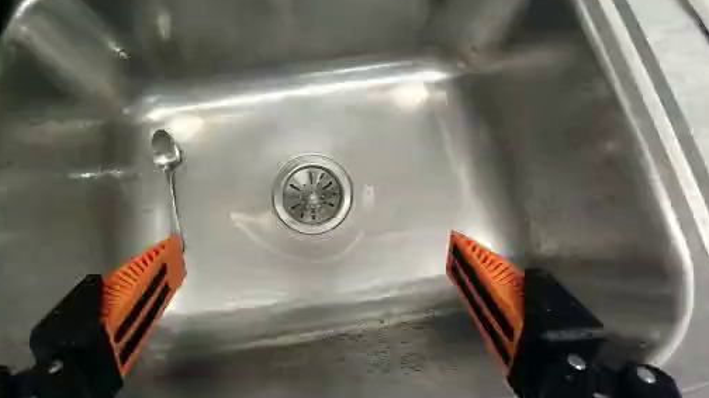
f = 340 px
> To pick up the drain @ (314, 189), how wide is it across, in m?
0.111 m
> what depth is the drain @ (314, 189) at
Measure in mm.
486 mm
